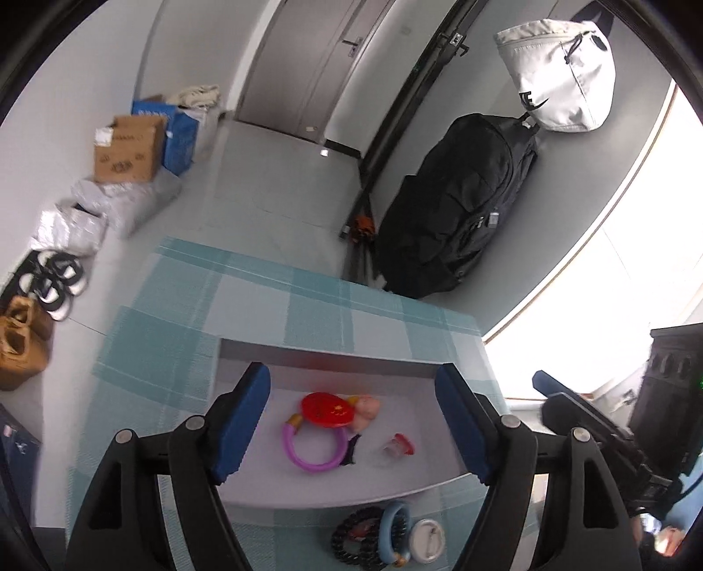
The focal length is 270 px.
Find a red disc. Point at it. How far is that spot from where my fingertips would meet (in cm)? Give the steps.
Where the fingertips would meet: pixel (350, 370), depth ~ 13.1 cm
Red disc: pixel (327, 409), depth ~ 19.0 cm
Forward = object depth - fingertip depth = 19.0 - 13.1 = 5.9 cm
Right of the fingertips ~ -1.7 cm
Down from the fingertips ~ 4.7 cm
Total distance = sqrt(forward**2 + right**2 + down**2) = sqrt(5.9**2 + (-1.7)**2 + 4.7**2) = 7.7 cm
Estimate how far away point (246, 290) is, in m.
0.253
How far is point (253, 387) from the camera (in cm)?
9.0
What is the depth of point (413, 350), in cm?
29.6
